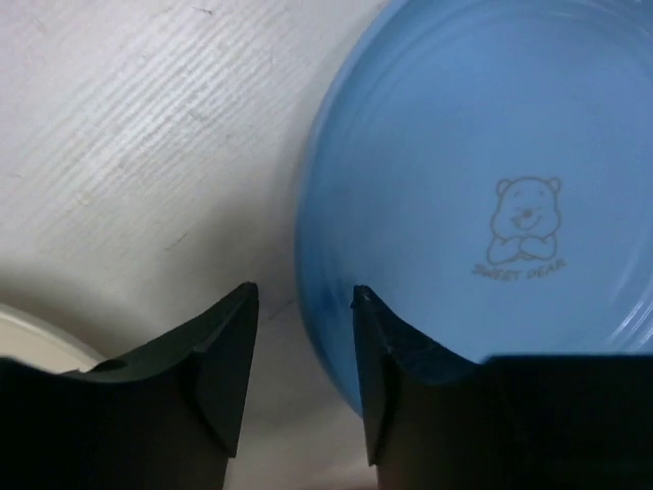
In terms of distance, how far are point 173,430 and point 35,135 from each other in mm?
109

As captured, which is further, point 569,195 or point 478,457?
point 569,195

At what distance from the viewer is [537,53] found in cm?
15.1

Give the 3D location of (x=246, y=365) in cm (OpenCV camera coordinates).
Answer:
(-2.3, 3.8, 12.9)

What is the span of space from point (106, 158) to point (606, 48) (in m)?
0.192

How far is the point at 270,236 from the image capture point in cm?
14.8

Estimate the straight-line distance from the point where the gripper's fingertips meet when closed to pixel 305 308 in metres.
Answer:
0.010

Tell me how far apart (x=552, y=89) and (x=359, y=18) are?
8.2 centimetres

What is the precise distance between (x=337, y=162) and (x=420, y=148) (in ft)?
0.108

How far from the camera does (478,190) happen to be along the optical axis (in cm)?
15.9

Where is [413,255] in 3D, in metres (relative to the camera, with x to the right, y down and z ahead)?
(0.038, 0.003, 0.160)

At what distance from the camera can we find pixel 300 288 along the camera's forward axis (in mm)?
154

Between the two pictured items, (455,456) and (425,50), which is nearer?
(455,456)

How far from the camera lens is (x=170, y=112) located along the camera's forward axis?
0.431ft

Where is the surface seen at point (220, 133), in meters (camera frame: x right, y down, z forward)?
(-0.033, -0.039, 0.136)

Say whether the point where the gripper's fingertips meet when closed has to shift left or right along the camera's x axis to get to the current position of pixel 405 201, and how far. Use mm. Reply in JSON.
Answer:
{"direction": "right", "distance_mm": 39}

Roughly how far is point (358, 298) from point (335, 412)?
6.7 centimetres

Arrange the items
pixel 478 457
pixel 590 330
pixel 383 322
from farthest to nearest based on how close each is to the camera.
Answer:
pixel 590 330 > pixel 383 322 > pixel 478 457

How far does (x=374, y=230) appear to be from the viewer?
15.4 cm

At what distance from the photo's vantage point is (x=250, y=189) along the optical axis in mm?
142

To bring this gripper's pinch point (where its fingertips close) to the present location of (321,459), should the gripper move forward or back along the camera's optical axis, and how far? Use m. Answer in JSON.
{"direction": "forward", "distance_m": 0.025}

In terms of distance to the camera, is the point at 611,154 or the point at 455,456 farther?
the point at 611,154

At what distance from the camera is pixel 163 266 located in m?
0.142

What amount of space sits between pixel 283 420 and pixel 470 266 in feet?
0.331

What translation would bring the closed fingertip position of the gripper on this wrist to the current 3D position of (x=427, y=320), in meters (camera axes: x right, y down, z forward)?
(0.051, 0.013, 0.019)

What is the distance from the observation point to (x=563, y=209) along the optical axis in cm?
17.0

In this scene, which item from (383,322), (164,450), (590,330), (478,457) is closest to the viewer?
(478,457)
